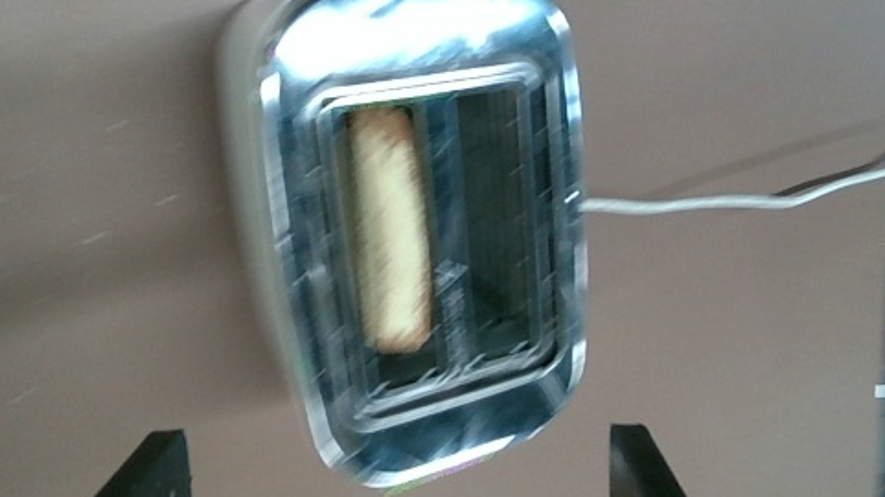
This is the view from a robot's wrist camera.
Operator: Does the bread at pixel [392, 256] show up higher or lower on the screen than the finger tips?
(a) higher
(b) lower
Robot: a
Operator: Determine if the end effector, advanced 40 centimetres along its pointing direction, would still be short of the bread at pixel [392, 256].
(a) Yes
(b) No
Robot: b
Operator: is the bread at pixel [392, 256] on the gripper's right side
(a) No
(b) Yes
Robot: a
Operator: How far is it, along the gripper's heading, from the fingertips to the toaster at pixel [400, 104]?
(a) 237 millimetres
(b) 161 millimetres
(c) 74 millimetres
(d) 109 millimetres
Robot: b
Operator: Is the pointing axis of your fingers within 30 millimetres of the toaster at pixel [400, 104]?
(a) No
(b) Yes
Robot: a
